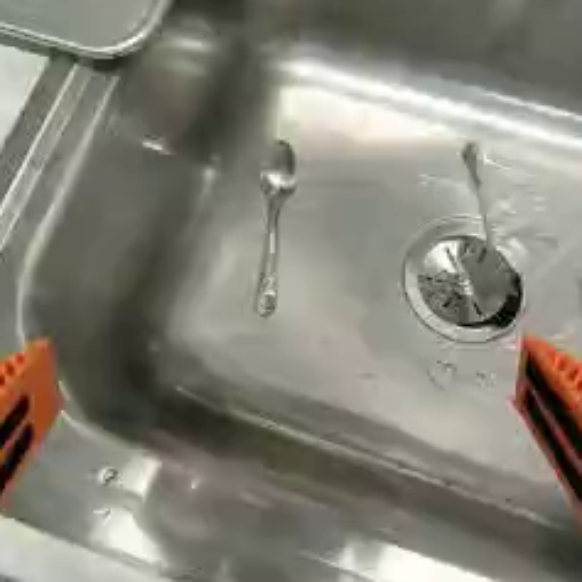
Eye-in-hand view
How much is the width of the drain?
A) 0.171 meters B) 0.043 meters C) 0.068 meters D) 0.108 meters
D
